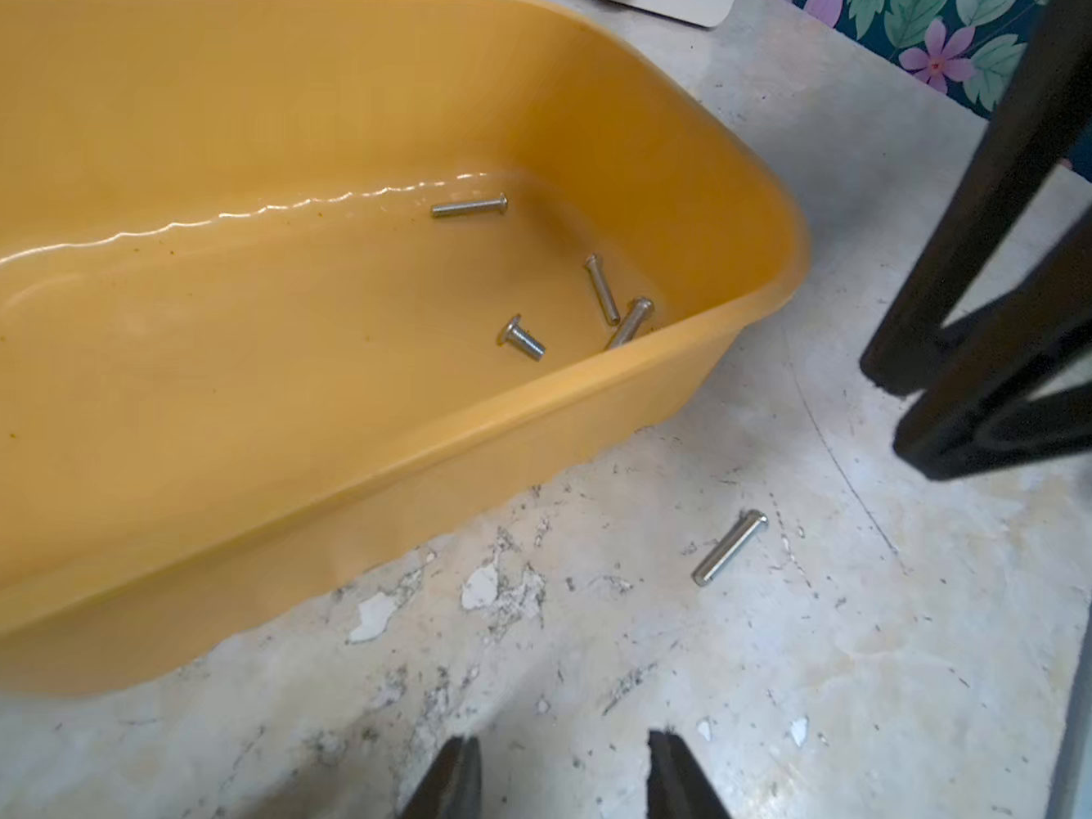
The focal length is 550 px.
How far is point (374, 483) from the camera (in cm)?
9.0
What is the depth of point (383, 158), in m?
0.213
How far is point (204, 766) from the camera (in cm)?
11.8
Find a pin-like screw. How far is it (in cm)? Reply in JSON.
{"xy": [492, 203], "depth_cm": 23.0}
